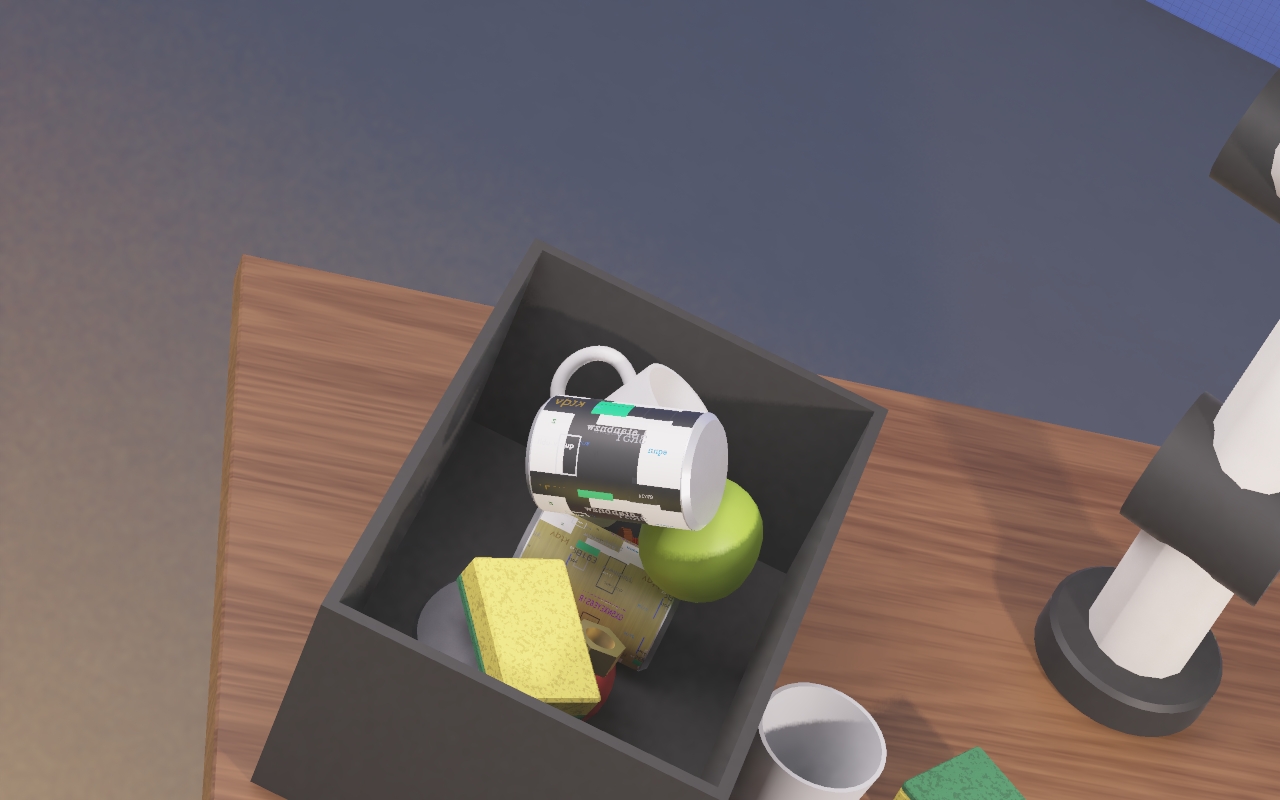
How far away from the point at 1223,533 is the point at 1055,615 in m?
0.171

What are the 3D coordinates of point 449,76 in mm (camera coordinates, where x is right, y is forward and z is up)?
(-223, 3862, 379)

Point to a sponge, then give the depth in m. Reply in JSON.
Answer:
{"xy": [529, 630], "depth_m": 2.010}

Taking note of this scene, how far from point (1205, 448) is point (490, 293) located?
61.31 inches

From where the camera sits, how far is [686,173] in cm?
388.1

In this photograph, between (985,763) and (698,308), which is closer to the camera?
(985,763)

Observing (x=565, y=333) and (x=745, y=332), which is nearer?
(x=565, y=333)

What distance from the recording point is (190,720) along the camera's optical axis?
3079 mm

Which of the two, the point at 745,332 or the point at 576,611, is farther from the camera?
the point at 745,332

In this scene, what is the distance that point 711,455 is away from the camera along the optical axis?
2.042 m

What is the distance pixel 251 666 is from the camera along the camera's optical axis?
2073mm

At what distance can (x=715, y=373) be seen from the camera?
2.192 meters

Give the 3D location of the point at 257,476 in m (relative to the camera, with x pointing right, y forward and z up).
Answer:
(-0.254, 2.187, -0.051)

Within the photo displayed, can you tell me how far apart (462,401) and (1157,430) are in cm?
186.4

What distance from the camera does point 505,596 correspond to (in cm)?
201.5

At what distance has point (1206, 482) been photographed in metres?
2.166

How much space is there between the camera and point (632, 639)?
212.8cm

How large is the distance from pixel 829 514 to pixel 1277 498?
30.0 centimetres
